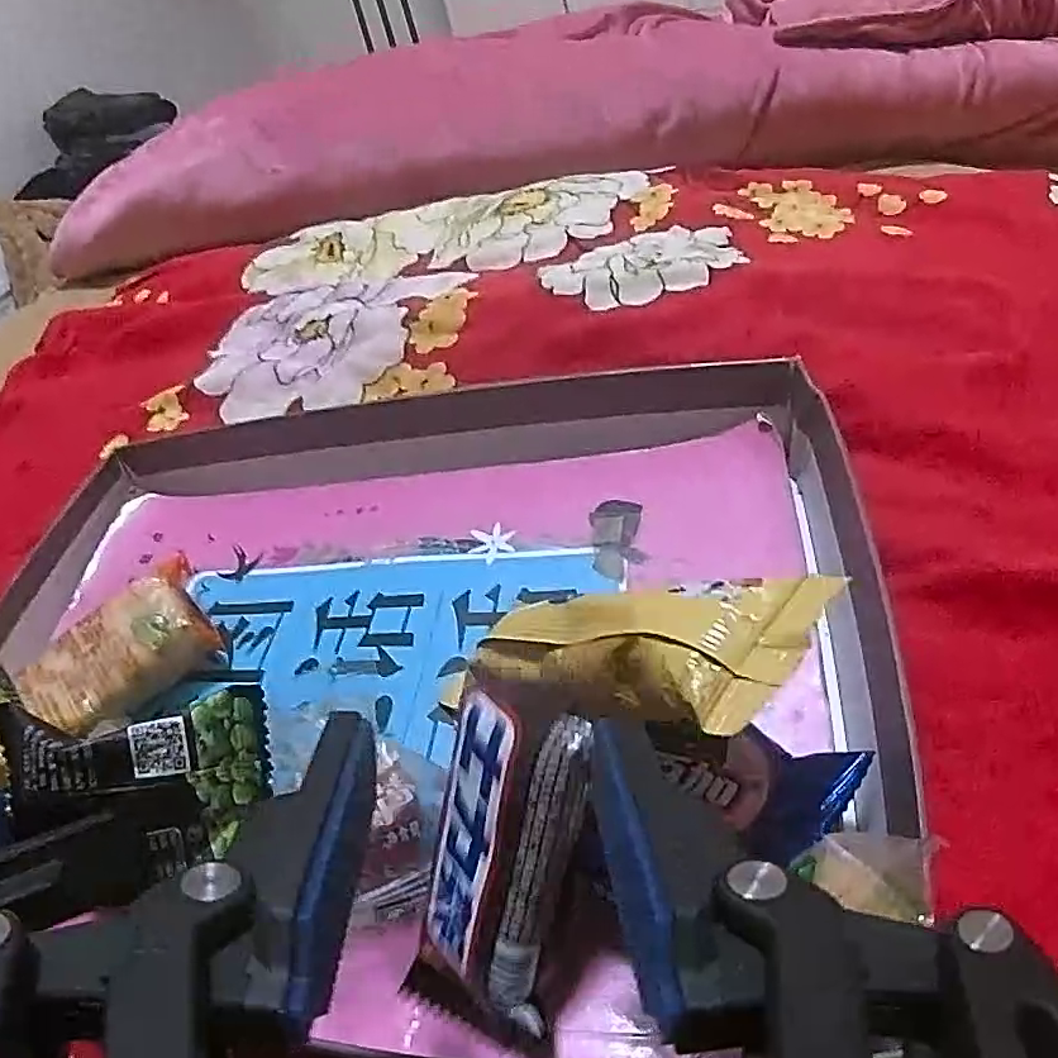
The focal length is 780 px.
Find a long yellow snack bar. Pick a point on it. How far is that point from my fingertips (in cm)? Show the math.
Where the fingertips would meet: at (496, 747), depth ~ 12.9 cm
Long yellow snack bar: at (657, 654), depth ~ 14.6 cm
Ahead = object depth - fingertip depth = 14.6 - 12.9 = 1.7 cm
Right of the fingertips ~ 3.1 cm
Down from the fingertips ~ -1.3 cm
Total distance = sqrt(ahead**2 + right**2 + down**2) = sqrt(1.7**2 + 3.1**2 + (-1.3)**2) = 3.8 cm
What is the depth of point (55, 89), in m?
1.84
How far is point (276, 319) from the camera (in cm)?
45.2
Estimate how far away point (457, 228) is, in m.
0.51
